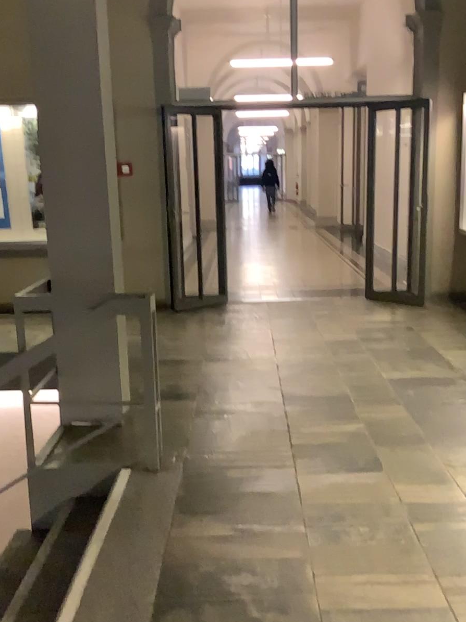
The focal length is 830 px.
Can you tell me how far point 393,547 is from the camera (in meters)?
3.24

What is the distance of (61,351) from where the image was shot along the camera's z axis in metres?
4.46

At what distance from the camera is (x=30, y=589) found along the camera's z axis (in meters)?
3.26

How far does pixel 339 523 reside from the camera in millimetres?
3467

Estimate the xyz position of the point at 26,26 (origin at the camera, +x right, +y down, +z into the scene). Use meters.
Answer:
(-1.14, -1.56, 4.70)

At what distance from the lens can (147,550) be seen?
10.7ft

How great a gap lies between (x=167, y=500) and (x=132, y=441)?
0.85 metres

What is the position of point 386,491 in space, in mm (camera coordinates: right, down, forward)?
(709, 838, 3781)

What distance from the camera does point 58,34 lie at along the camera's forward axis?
15.2 feet

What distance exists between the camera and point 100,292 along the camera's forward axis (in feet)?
15.8

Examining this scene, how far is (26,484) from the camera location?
14.3 ft

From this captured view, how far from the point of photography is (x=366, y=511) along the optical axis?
358 centimetres

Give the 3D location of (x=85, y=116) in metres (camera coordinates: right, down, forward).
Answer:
(-0.82, -1.07, 4.70)
